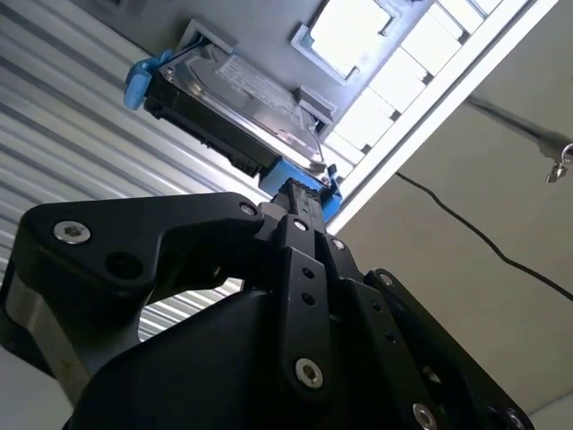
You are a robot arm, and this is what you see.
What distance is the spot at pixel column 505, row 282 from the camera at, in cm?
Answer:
about 150.2 centimeters
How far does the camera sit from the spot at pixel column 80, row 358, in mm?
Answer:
about 62 millimeters
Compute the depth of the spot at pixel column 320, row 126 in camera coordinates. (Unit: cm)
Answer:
about 29.3 centimeters
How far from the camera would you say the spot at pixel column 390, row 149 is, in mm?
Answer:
about 339 millimeters
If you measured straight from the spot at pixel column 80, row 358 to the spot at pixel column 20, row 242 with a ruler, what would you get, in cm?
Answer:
about 2.6 centimeters
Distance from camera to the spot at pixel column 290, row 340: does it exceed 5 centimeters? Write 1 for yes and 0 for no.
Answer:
1
